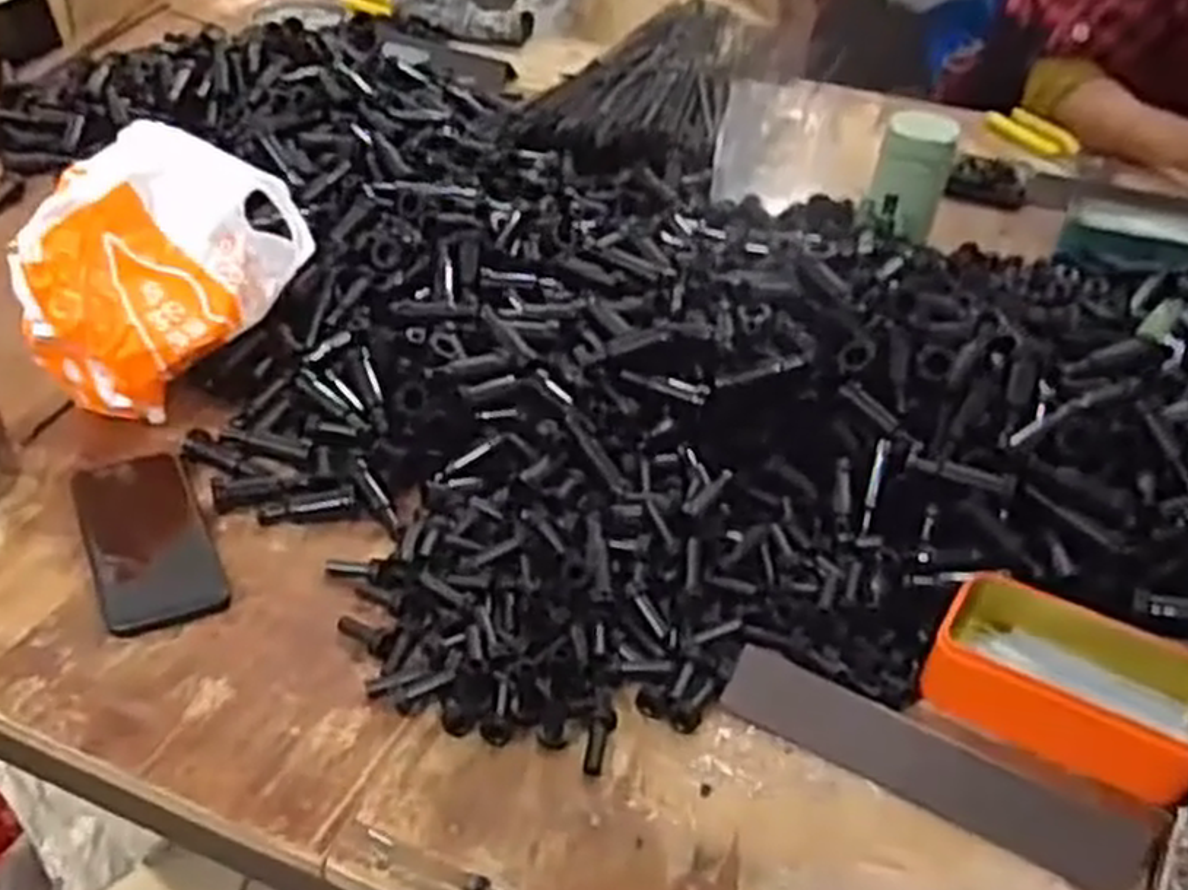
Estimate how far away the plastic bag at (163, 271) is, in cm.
78.6
